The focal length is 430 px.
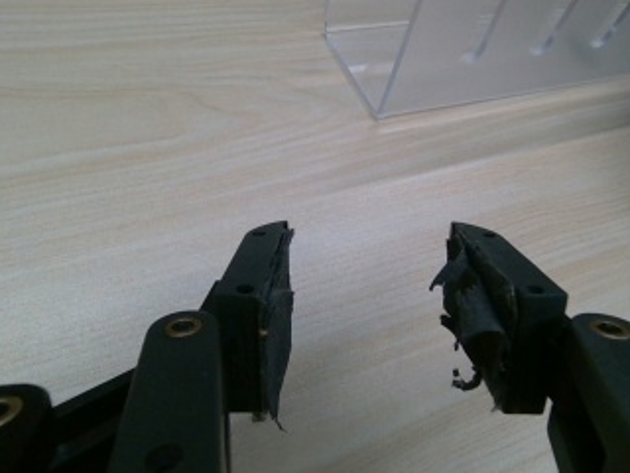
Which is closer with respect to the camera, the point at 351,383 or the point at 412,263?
the point at 351,383

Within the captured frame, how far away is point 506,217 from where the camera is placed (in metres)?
0.17

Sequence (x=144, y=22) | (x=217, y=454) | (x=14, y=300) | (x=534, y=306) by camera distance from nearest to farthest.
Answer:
(x=217, y=454)
(x=534, y=306)
(x=14, y=300)
(x=144, y=22)

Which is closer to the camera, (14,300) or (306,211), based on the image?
(14,300)

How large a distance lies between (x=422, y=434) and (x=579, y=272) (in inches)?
3.72

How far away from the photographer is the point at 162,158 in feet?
0.54

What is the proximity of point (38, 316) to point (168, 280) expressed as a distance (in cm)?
3.7

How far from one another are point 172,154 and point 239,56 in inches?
2.63

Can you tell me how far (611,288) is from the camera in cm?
16.3

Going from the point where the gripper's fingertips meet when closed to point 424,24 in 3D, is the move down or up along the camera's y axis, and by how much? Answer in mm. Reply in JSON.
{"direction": "up", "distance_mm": 83}

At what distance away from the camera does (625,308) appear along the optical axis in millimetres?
159

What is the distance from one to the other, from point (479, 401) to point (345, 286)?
5.6 cm

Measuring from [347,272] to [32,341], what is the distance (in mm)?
97

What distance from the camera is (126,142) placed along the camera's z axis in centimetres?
16.6

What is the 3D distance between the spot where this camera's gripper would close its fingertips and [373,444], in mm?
53

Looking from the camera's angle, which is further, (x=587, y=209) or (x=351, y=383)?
(x=587, y=209)

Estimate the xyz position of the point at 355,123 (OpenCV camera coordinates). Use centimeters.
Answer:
(1.8, -5.0, 18.9)

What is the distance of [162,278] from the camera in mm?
139

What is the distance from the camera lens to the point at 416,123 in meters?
0.20

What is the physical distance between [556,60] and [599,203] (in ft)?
0.24

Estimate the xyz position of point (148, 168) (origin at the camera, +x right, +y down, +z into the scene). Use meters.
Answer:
(-0.061, -0.025, 0.161)

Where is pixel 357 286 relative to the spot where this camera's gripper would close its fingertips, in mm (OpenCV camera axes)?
(0, 10, 35)

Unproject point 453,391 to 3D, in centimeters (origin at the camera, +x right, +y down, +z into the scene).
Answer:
(4.4, 4.9, 13.3)

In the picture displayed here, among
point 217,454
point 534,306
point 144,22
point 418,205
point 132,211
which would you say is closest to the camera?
point 217,454

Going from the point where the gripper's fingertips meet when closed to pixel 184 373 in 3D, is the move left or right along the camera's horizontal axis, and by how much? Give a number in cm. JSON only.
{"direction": "left", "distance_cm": 3.2}

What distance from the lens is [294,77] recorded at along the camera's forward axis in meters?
0.20

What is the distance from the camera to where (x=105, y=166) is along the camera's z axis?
0.16m
